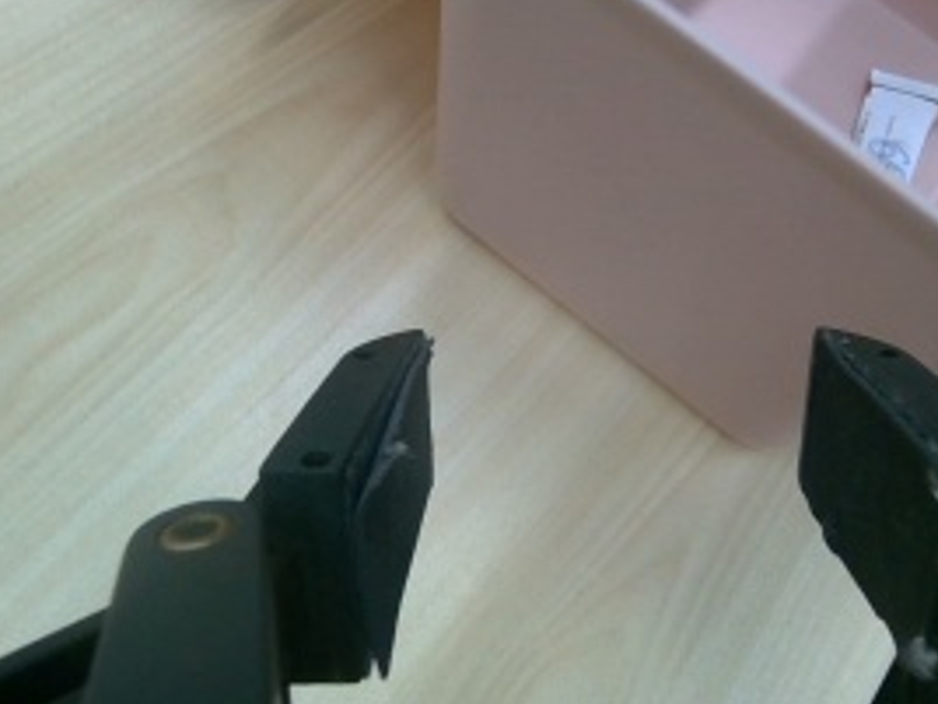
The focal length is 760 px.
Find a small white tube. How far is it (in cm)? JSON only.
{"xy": [904, 106], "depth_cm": 29.4}
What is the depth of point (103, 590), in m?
0.192
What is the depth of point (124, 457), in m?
0.204
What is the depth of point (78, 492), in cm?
19.8
